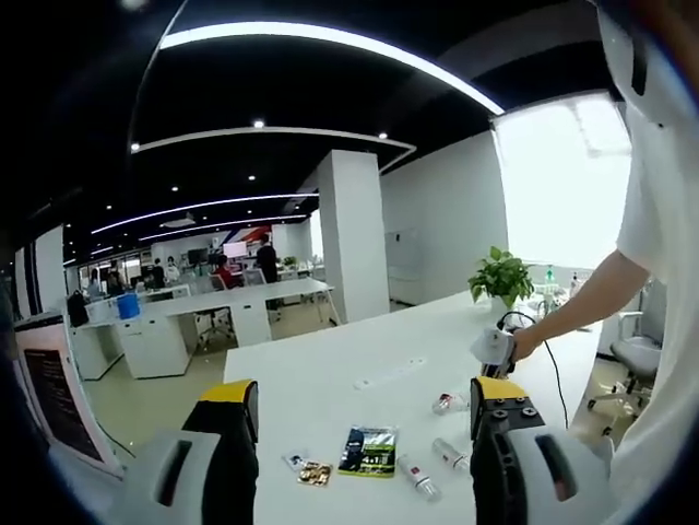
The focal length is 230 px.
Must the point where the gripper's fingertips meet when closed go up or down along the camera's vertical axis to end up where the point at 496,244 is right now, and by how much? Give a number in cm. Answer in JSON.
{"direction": "up", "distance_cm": 43.7}

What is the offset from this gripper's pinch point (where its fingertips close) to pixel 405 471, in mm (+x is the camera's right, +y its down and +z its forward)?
(89, 325, 196)

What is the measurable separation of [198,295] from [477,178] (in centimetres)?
416.1

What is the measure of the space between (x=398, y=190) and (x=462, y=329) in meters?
3.299

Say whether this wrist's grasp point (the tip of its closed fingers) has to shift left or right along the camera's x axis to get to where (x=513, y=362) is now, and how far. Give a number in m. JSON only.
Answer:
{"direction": "right", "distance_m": 0.305}

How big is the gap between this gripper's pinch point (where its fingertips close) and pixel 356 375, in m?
0.687

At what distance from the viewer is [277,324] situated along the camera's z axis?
143.00 inches

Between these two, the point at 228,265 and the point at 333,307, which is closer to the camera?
the point at 333,307

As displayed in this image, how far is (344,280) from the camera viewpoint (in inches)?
117.77

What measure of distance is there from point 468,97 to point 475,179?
1068mm

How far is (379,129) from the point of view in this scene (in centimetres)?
267.6

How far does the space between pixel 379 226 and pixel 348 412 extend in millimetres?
2838

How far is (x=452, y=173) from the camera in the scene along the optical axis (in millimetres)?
2764

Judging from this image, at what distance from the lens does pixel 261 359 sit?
89.8 centimetres

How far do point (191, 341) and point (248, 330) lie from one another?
1215 millimetres

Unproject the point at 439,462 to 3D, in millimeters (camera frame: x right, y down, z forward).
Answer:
(162, 381, 341)

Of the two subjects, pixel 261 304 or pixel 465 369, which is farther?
pixel 261 304

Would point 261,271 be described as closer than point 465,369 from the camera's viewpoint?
No

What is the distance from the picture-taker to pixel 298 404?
59.6 centimetres

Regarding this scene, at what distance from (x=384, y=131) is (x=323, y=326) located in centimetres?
298.9

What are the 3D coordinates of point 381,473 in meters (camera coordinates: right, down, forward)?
(0.042, 0.391, 0.337)

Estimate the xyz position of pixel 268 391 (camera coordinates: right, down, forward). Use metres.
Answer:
(-0.311, 0.382, 0.663)

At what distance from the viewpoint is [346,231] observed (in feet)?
9.665

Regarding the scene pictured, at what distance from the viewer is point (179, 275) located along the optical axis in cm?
458.7

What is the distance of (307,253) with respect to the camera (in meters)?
5.804

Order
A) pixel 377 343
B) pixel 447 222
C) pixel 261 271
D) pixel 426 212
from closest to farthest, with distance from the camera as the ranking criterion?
pixel 377 343 → pixel 447 222 → pixel 426 212 → pixel 261 271

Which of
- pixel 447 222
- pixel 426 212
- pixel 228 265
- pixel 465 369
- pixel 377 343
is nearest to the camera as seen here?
pixel 465 369
